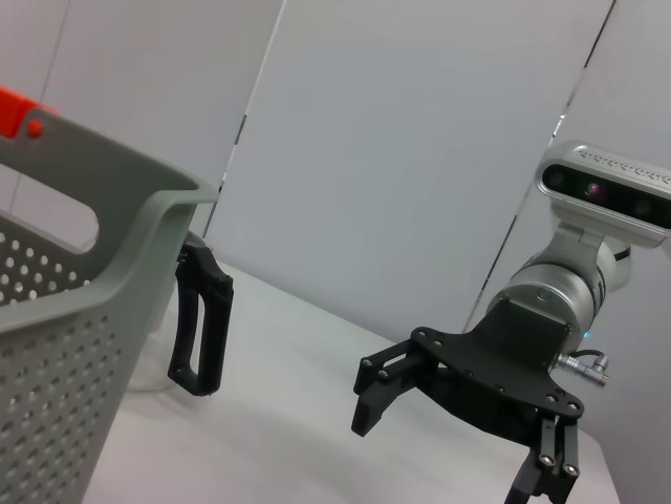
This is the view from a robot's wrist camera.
- Which is farther out, the spot at 202,24 or the spot at 405,284?
- the spot at 405,284
- Which is closer to where the photo was taken from, the spot at 45,253 or the spot at 630,329?
- the spot at 45,253
- Depth to the spot at 283,59, please.
- about 831 mm
- Camera distance of the spot at 224,425?
- about 478 mm
- I want to know how far the spot at 246,23 is from the camera.
- about 766 mm
